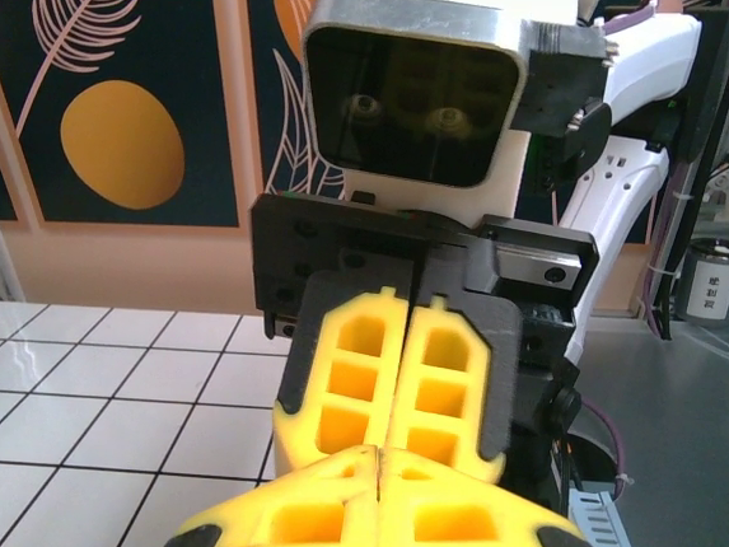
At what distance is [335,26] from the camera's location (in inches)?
3.72

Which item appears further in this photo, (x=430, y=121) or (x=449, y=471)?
(x=430, y=121)

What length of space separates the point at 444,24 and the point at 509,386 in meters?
0.076

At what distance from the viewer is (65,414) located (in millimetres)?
551

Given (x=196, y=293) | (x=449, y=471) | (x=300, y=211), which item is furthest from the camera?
(x=196, y=293)

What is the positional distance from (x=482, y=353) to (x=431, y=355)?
0.012 m

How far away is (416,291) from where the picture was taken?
13.5 cm

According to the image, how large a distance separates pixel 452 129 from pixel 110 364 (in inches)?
25.16

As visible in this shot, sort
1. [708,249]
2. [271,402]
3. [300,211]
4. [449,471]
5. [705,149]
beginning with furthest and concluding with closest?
1. [708,249]
2. [705,149]
3. [271,402]
4. [300,211]
5. [449,471]

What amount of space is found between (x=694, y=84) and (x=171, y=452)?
0.570 meters

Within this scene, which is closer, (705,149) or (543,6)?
(543,6)

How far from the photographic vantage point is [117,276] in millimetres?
803

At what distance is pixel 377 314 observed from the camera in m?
0.121

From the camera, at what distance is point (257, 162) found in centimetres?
71.0

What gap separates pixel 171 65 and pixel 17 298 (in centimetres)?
48.0

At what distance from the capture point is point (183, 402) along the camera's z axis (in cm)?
57.0

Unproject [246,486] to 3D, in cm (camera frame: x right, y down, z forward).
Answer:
(-11.2, 20.1, 46.8)

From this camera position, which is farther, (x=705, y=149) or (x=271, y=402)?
(x=705, y=149)

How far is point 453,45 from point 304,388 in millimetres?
76

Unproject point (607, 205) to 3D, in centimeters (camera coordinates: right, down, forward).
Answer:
(20.0, -5.6, 41.3)

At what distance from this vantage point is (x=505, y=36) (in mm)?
91

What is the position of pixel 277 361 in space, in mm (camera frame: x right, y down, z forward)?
(-110, 113, 641)

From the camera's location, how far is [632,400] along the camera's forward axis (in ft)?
1.899
